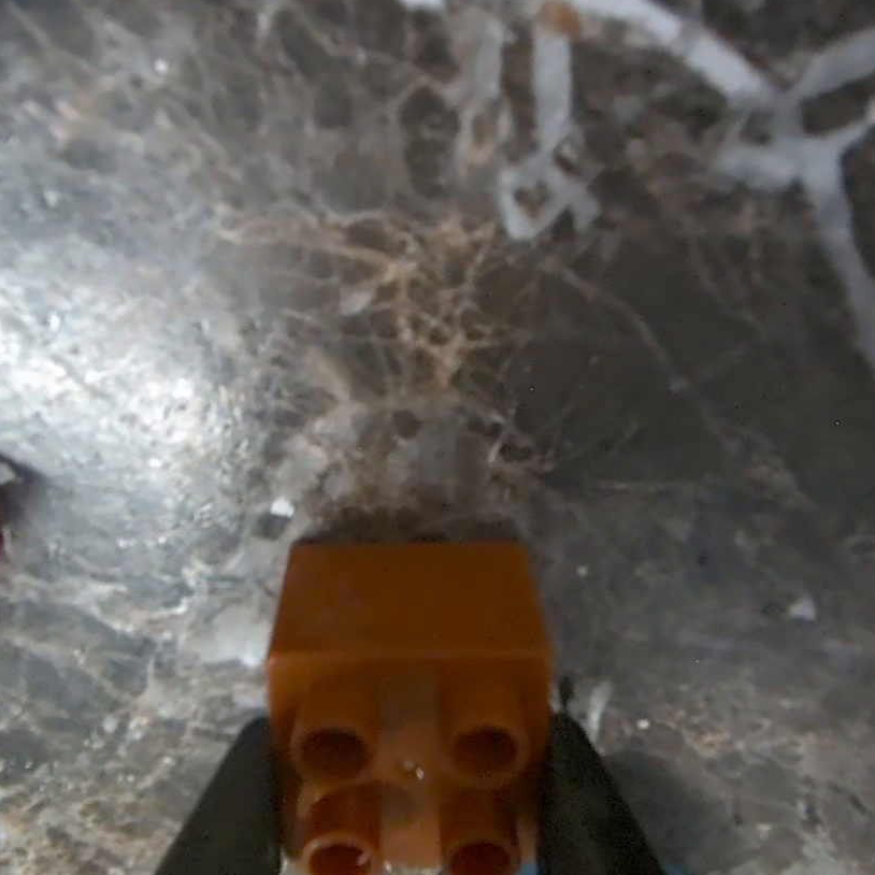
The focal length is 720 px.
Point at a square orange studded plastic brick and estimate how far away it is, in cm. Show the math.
Pixel: (411, 647)
Opposite edges: (271, 715), (548, 715)
Apparent size = 548 - 271 = 277 px
Physical size ≈ 3.1 cm
Distance = focal length * physical size / apparent size = 720 * 3.1 / 277 = 8.1 cm
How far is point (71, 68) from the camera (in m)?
0.076
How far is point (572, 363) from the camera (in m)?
0.088
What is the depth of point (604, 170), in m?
0.080
